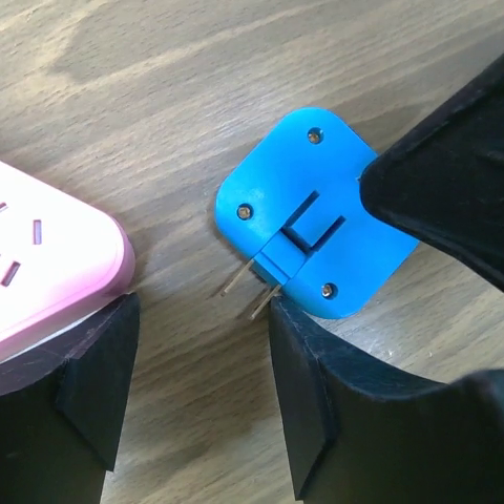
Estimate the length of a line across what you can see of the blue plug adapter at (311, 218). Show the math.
Actual size ~ 6.8 cm
Edges: (268, 134), (358, 310)
Size in the image = sqrt((358 - 268)**2 + (310 - 134)**2) = 198 px
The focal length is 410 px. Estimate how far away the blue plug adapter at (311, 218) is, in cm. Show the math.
Distance from the camera = focal length * actual size / size in the image = 410 * 6.8 / 198 = 14.1 cm
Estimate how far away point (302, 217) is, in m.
0.140
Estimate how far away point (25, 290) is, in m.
0.117
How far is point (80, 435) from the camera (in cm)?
9.2
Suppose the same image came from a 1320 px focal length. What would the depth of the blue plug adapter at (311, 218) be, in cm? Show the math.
Distance from the camera = focal length * actual size / size in the image = 1320 * 6.8 / 198 = 45.3 cm
